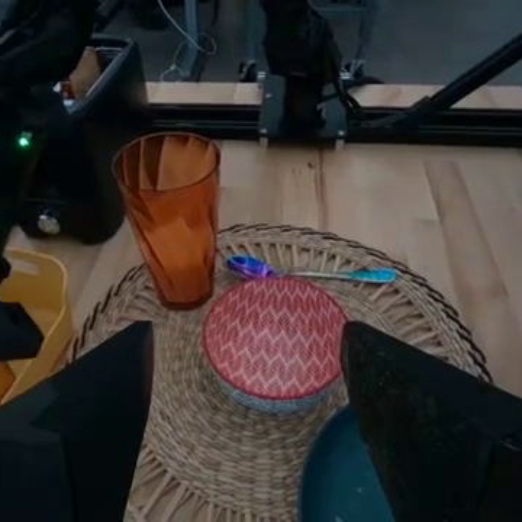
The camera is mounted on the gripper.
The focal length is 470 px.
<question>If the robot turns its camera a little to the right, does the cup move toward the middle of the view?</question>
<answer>no</answer>
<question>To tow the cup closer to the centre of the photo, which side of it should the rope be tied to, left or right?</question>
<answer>right</answer>
